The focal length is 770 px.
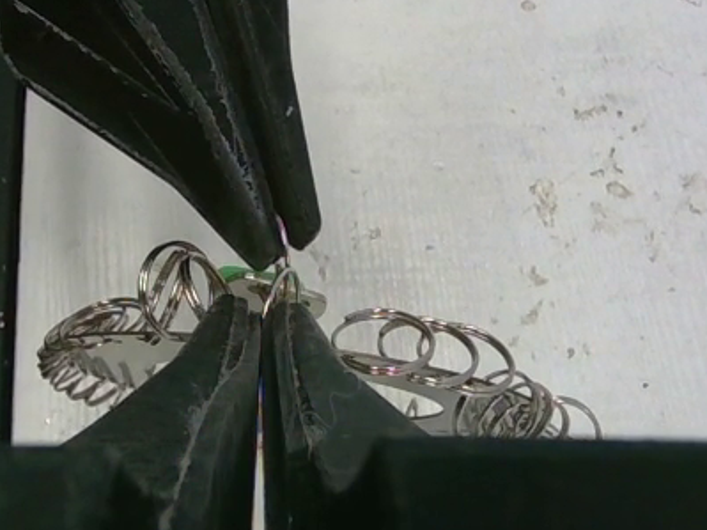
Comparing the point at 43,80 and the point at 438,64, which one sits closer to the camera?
the point at 43,80

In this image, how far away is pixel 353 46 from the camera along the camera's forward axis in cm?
35.8

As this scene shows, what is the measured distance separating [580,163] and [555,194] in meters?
0.02

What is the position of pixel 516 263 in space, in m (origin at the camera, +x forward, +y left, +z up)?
(0.329, -0.067, 0.001)

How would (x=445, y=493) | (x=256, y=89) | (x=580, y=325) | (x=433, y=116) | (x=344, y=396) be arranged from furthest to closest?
(x=433, y=116) > (x=580, y=325) > (x=256, y=89) > (x=344, y=396) > (x=445, y=493)

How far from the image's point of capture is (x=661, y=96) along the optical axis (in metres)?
0.36

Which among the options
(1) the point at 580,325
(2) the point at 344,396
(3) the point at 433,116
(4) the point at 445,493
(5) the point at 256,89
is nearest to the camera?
(4) the point at 445,493

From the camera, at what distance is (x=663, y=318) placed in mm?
325

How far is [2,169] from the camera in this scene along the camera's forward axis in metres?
0.33

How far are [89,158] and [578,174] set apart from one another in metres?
0.21

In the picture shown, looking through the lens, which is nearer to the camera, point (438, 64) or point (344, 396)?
point (344, 396)

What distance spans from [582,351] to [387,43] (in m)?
0.16

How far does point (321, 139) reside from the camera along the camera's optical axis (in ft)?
1.12

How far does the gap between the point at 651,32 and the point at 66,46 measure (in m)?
0.30

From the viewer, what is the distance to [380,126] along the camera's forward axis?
13.58 inches

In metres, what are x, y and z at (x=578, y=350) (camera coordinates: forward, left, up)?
(0.319, -0.089, -0.033)

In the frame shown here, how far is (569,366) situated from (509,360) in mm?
24

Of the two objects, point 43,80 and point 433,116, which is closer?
point 43,80

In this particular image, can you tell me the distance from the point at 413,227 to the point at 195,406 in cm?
24.7

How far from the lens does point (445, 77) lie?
35.6cm

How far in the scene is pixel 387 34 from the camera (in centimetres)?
36.1

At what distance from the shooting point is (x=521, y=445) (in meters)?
0.04

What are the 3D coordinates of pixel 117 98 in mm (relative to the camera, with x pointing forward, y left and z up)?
(166, 53, 37)
